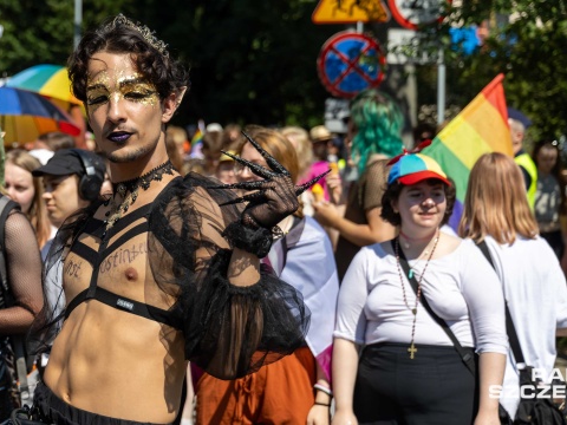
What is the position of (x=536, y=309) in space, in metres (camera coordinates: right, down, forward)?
(1.16, 0.45, 5.50)

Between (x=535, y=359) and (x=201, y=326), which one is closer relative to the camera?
(x=201, y=326)

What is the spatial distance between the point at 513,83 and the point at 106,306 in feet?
28.9

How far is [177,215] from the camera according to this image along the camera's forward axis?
3.37 m

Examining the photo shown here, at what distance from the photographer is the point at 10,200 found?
497 centimetres

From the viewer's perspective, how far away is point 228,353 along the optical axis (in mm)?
3294

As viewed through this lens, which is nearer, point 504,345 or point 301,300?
point 301,300

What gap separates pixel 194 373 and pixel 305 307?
7.70 ft

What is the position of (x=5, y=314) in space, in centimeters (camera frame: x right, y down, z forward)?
(-112, 41, 477)

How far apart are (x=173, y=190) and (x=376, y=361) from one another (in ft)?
6.20

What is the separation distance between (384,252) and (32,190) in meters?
2.67

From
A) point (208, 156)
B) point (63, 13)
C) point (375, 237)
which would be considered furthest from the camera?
point (63, 13)

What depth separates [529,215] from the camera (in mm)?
5682

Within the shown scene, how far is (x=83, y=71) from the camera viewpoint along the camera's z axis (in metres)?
3.68

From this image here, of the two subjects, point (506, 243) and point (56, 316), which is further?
point (506, 243)

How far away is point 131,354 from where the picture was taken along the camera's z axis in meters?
3.32

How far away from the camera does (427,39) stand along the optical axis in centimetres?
1061

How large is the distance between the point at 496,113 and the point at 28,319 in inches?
155

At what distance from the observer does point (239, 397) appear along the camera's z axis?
524cm

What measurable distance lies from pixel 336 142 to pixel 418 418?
12.8 metres

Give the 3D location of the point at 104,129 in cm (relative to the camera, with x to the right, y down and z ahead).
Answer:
(-53, -25, 353)

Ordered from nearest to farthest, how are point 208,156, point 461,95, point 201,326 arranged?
point 201,326, point 208,156, point 461,95

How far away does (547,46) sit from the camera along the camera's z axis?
35.0ft
